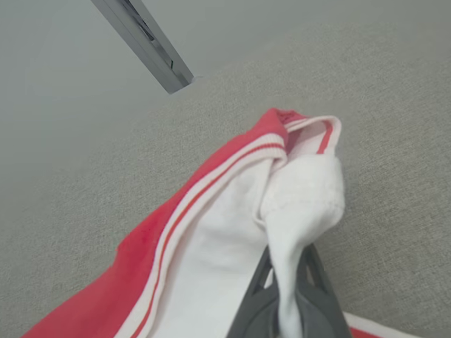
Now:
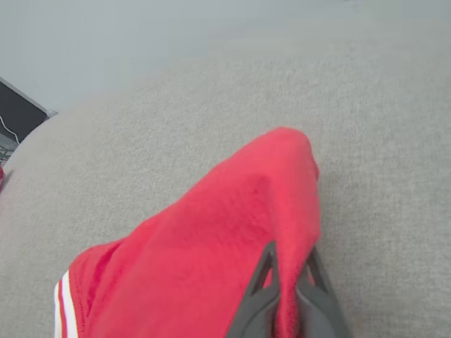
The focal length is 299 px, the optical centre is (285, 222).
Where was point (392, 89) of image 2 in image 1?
[128, 183]
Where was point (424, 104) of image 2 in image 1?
[142, 189]
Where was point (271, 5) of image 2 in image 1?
[106, 121]
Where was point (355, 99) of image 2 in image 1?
[106, 195]
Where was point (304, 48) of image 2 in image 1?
[87, 162]
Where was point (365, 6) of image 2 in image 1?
[130, 124]
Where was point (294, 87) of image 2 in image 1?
[74, 194]
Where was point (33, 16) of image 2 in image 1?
out of view
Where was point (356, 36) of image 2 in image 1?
[117, 148]
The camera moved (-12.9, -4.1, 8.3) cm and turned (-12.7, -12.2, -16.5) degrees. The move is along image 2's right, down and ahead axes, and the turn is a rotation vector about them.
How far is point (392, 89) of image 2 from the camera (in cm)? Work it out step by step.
Match in image 1: (128, 183)
Lens distortion: small
Corrected for the turn = (128, 183) rotated by (12.7, 12.2, 16.5) degrees = (220, 85)
Disparity in x = 220 - 392 = -172 px
Pixels from centre = 220 - 285 = -65 px
Depth = (focal length · move right - pixels from centre · move ahead) / disparity = (299 · (-12.9) - (-65) · 8.3) / (-172) = (-3857.1 - (-539.5)) / (-172) = -3317.6 / (-172) = 19.3 cm
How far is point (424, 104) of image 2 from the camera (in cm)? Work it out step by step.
Match in image 1: (142, 189)
Lens distortion: small
Corrected for the turn = (142, 189) rotated by (12.7, 12.2, 16.5) degrees = (231, 94)
Disparity in x = 231 - 424 = -193 px
Pixels from centre = 231 - 285 = -54 px
Depth = (focal length · move right - pixels from centre · move ahead) / disparity = (299 · (-12.9) - (-54) · 8.3) / (-193) = (-3857.1 - (-448.2)) / (-193) = -3408.9 / (-193) = 17.7 cm
